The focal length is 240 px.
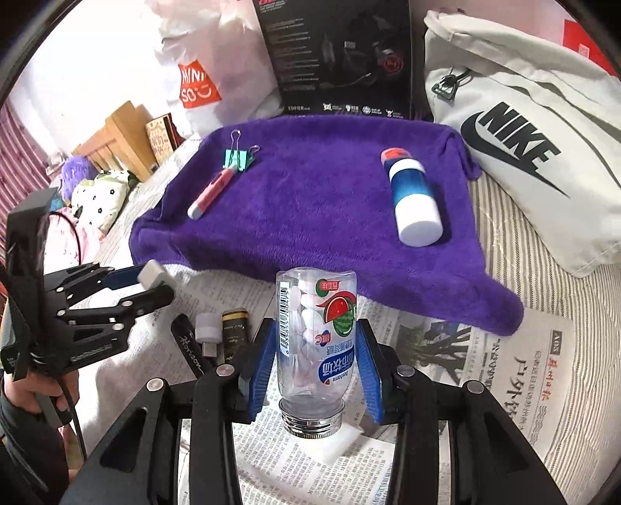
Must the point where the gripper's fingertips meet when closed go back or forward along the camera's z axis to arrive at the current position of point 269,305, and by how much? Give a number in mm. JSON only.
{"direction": "forward", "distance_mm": 56}

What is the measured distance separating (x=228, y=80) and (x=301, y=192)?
0.736 feet

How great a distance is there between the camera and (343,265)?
0.150 meters

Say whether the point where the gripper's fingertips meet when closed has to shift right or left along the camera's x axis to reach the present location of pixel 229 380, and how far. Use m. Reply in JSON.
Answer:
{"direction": "left", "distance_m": 0.030}

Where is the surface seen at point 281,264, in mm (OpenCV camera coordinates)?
(-24, 0, 166)

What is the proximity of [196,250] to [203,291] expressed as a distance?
3.8 cm

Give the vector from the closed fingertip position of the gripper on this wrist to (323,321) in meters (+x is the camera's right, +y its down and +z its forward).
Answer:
(0.002, -0.012, -0.031)

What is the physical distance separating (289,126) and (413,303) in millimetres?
260

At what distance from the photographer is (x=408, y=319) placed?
15.9 centimetres

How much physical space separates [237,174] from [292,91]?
0.564 feet

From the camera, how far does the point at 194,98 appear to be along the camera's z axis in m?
0.266

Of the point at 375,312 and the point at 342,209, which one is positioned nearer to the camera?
the point at 375,312

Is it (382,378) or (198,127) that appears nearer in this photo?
(382,378)

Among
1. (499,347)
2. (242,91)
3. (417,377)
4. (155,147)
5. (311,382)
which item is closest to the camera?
(417,377)

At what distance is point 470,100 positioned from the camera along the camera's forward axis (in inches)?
6.81

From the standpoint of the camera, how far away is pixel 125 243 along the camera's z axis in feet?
0.866

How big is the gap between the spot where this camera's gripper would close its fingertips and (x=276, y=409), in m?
0.072

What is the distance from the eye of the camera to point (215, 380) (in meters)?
0.069

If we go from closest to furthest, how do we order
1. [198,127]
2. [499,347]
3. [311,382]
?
[311,382]
[499,347]
[198,127]

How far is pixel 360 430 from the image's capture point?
0.370 feet

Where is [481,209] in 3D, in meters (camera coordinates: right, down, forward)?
(0.169, -0.056, 0.195)

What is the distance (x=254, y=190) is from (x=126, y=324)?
0.189 m

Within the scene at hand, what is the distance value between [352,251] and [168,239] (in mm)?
173

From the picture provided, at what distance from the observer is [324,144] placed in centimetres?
27.2

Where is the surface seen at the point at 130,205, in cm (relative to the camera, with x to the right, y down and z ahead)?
(-33.2, -10.5, 32.5)

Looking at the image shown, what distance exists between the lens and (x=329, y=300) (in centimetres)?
9.9

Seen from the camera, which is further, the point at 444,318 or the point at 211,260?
the point at 211,260
